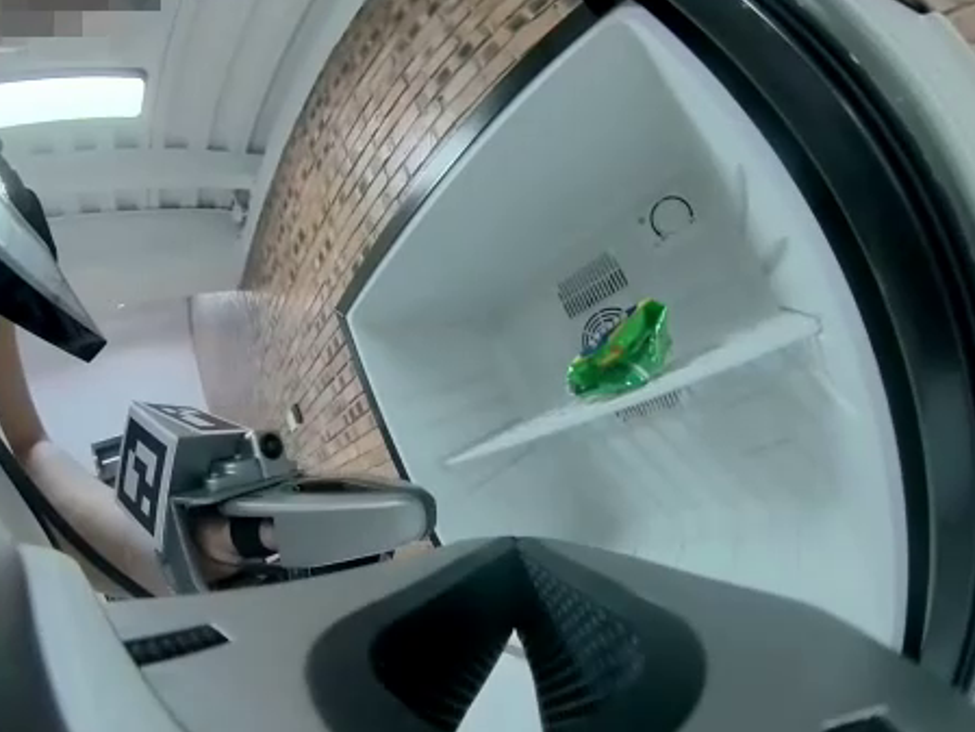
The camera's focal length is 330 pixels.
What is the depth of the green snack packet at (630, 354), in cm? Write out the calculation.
Actual size: about 8.2 cm
Endpoints: (584, 396), (667, 322)
Size in the image = sqrt((667 - 584)^2 + (396 - 322)^2) = 111 px
Depth = focal length * actual size / size in the image = 330 * 8.2 / 111 = 24.4 cm
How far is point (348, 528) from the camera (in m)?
0.127
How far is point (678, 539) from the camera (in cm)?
34.5
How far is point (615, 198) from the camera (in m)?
0.307
